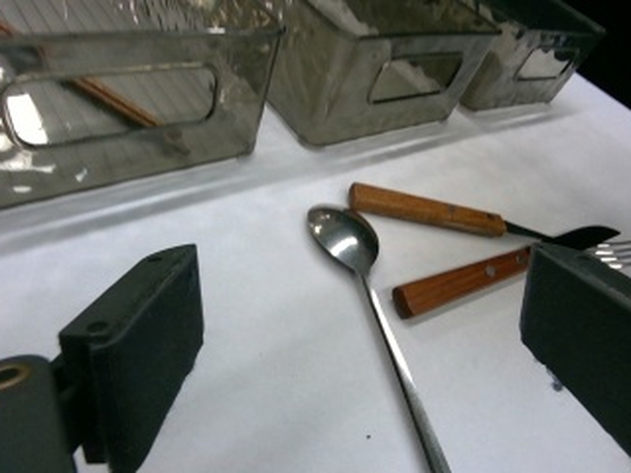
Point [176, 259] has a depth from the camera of 3.6in.
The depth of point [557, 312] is 3.4in.
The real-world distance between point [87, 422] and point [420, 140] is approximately 11.7in.
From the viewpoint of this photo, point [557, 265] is 3.4in away.
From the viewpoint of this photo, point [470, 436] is 6.9in away.
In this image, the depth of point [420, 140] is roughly 12.6in.
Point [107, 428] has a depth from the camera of 2.6in.
